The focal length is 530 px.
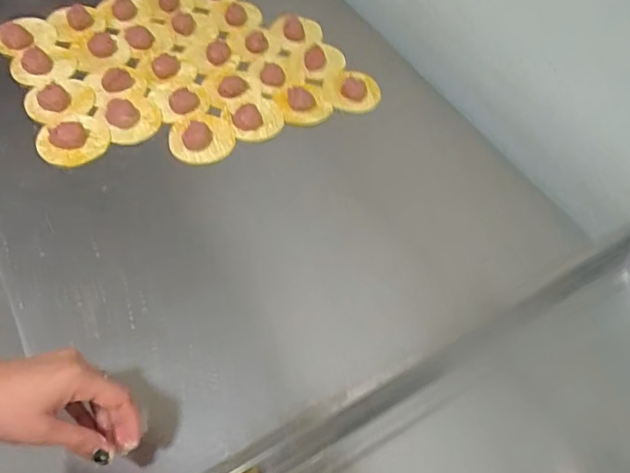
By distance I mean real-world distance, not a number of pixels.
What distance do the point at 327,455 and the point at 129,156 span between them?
0.423m

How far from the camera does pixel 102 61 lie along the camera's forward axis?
749 millimetres

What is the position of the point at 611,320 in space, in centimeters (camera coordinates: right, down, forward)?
(32.4, 9.2, 57.6)

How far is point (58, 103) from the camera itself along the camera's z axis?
0.690 meters

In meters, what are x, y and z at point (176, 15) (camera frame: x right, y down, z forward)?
(-0.213, -0.339, 0.808)

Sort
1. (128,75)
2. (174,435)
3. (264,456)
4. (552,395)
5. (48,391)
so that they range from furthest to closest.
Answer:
(128,75)
(552,395)
(174,435)
(264,456)
(48,391)

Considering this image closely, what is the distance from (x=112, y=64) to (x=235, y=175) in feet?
0.850

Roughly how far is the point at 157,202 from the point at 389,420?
1.284ft

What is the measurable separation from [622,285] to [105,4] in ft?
2.637

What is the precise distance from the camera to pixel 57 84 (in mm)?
685

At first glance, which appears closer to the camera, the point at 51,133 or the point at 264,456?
the point at 264,456

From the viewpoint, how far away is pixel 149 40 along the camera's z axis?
30.36 inches

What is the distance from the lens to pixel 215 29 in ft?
2.598

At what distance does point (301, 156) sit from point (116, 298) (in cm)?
28.9

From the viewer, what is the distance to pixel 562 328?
55.7 centimetres

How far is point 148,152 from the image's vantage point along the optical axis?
0.658m

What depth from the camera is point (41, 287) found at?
1.761ft

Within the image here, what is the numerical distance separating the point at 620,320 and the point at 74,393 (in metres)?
0.545

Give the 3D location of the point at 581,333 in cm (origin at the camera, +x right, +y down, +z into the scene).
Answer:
(28.4, 10.4, 56.2)

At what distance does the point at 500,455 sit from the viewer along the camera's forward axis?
498 mm

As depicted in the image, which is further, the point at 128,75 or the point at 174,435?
the point at 128,75

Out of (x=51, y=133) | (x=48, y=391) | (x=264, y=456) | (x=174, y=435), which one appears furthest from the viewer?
(x=51, y=133)

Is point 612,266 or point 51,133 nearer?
point 612,266
